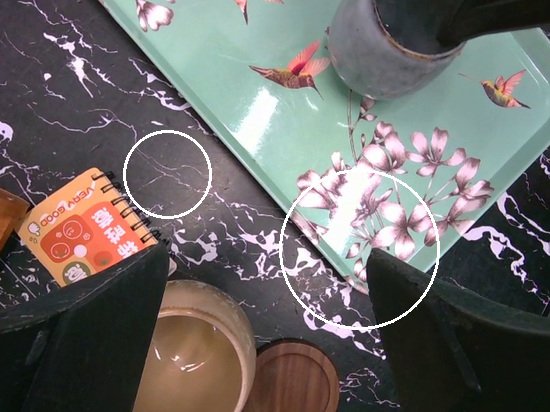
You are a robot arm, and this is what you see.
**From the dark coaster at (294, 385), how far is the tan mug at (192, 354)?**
The tan mug at (192, 354) lies at a distance from the dark coaster at (294, 385) of about 9.2 cm.

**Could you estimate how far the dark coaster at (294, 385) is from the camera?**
Looking through the camera, the dark coaster at (294, 385) is about 29.7 cm away.

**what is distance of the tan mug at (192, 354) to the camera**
The camera is separated from the tan mug at (192, 354) by 28.1 cm.

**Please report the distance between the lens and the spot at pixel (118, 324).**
The estimated depth of the spot at pixel (118, 324) from the camera is 10.1 cm.

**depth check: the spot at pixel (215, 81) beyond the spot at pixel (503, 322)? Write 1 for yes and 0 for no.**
1

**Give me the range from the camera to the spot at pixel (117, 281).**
The distance between the lens and the spot at pixel (117, 281) is 10.1 cm.

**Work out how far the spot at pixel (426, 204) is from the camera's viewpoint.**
Measured from the camera, the spot at pixel (426, 204) is 32.8 cm away.

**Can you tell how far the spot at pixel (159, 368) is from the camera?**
The camera sees the spot at pixel (159, 368) at a depth of 27.5 cm.

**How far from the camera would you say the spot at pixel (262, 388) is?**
The depth of the spot at pixel (262, 388) is 29.2 cm.

